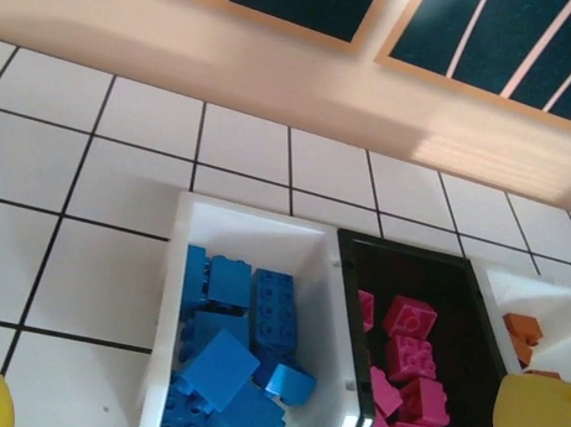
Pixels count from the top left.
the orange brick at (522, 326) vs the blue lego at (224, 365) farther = orange brick
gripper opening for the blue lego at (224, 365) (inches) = 1.6
